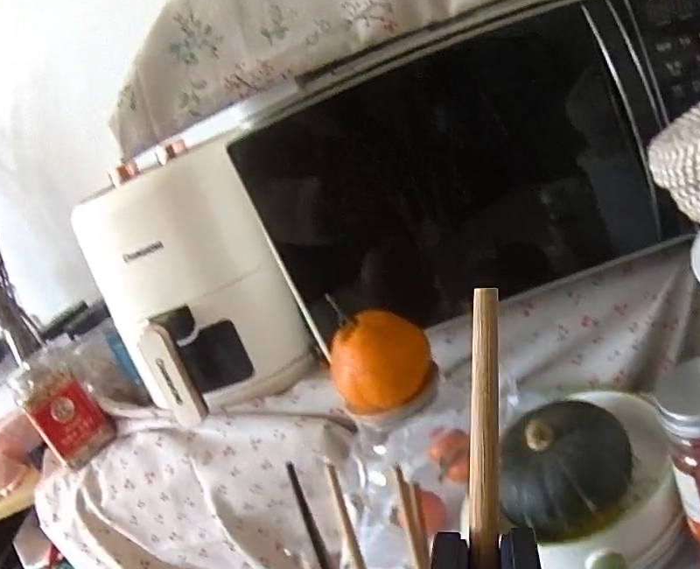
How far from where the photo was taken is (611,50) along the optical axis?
1.607 ft

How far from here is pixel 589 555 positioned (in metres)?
0.343

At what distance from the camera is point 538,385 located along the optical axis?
0.627 metres

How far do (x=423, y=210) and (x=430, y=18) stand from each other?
0.173 m

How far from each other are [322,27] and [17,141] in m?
0.676

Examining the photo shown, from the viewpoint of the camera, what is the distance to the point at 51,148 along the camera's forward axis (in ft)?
3.036

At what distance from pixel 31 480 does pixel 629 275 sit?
858mm

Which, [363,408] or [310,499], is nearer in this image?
[363,408]

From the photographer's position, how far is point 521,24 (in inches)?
19.55

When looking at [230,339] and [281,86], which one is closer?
[281,86]

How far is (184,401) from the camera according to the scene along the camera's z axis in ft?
2.164

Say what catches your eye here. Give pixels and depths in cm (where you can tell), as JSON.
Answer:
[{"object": "long plain bamboo chopstick", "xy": [485, 398]}, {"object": "dark green squash", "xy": [565, 455], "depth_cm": 37.7}]

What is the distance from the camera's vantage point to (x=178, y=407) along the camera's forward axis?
66.4 centimetres

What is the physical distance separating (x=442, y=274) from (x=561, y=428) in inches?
9.03

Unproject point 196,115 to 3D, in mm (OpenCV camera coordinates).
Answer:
(-131, -141, 511)

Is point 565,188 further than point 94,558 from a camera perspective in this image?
No

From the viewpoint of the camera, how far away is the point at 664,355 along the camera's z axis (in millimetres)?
616

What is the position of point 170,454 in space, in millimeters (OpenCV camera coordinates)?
(-219, 193, 717)
